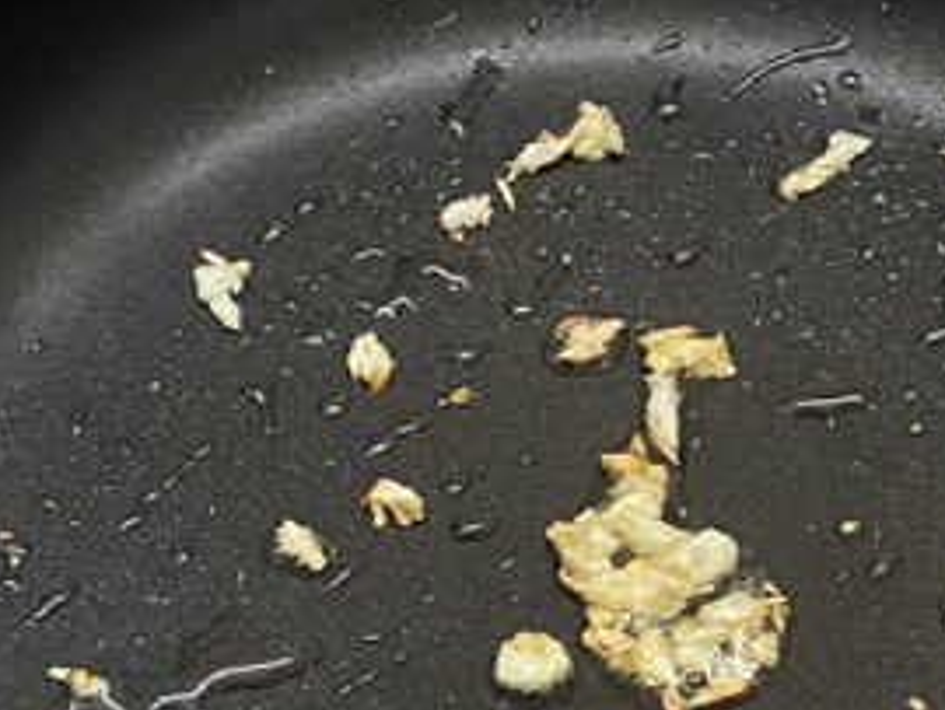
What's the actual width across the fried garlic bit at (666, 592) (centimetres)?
Approximately 2.5 cm.
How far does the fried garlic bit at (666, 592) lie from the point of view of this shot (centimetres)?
It's 54.7 cm away.
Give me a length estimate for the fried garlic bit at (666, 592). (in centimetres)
I'd guess 3.7 cm.
